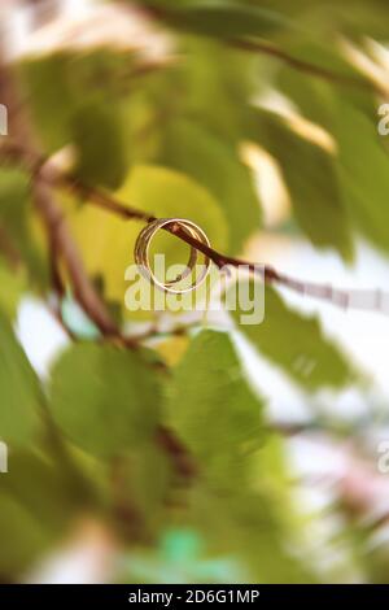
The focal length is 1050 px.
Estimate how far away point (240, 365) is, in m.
0.303
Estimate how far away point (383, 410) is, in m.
0.308
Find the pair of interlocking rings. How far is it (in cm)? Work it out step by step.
Position in the image: (192, 256)
Edges: (147, 226), (197, 287)
Size in the image = √((197 − 147)² + (287 − 226)²) = 79 px
True size ≈ 2.2 cm
Distance = focal length × true size / size in the image = 1050 × 2.2 / 79 = 29.2 cm
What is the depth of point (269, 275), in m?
0.306
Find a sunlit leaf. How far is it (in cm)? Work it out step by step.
Position in the image: (307, 182)
Edges: (265, 110), (349, 258)
Size in the image = √((349 − 265)² + (258 − 110)²) = 170 px
True size ≈ 5.0 cm
Distance = focal length × true size / size in the image = 1050 × 5.0 / 170 = 30.9 cm
